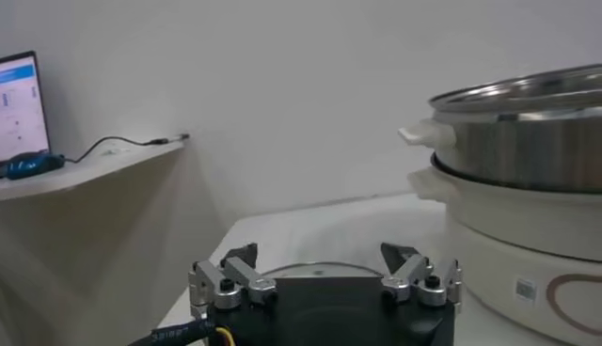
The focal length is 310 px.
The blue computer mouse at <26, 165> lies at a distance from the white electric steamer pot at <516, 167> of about 685 mm.
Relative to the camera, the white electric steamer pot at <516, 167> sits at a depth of 250 mm.
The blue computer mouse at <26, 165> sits 512 mm from the camera.
